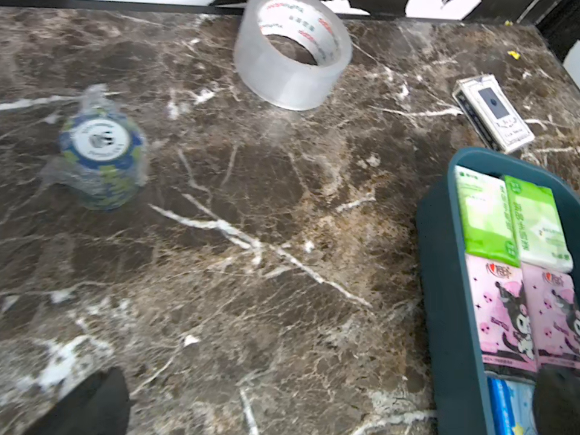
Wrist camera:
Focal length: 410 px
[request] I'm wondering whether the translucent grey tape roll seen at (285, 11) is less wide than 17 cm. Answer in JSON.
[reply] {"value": true}
